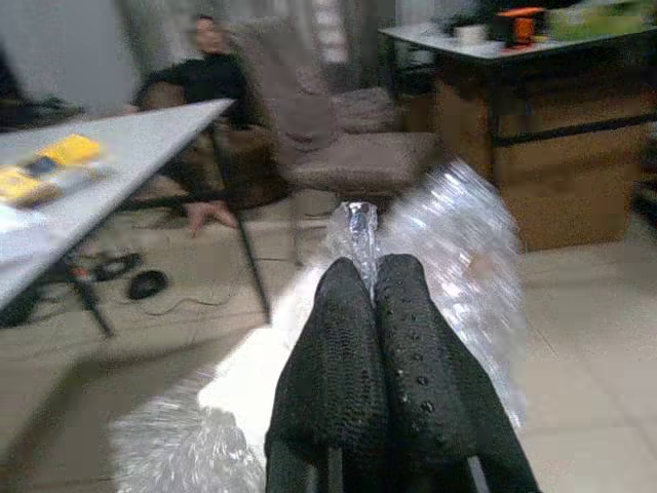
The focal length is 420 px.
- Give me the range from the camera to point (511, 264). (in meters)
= 0.126
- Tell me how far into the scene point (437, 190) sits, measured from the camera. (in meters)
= 0.124
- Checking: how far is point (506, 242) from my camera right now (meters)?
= 0.129
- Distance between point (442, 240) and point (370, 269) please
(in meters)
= 0.033
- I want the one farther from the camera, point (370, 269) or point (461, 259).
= point (461, 259)
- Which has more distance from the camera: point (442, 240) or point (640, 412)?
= point (640, 412)
